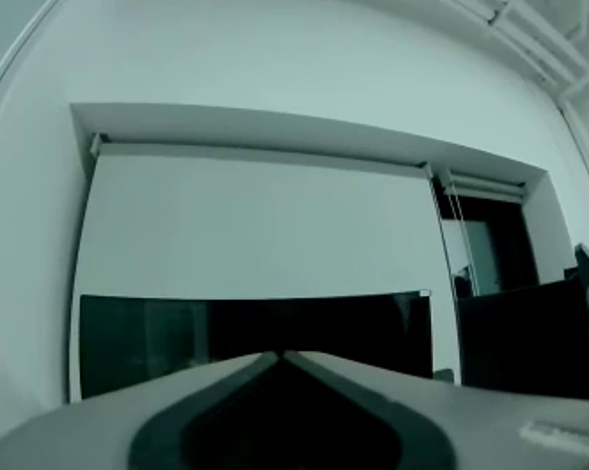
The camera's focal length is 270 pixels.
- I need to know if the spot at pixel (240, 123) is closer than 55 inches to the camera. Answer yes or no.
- yes
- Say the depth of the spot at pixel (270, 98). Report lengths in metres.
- 0.77 metres, roughly.
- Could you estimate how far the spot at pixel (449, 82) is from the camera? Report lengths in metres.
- Looks like 1.13 metres.
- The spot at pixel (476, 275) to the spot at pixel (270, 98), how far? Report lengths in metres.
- Best guess: 1.35 metres.
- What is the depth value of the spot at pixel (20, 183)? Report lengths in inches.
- I'd estimate 17 inches.
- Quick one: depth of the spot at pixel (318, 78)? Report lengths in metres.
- It's 0.86 metres away.
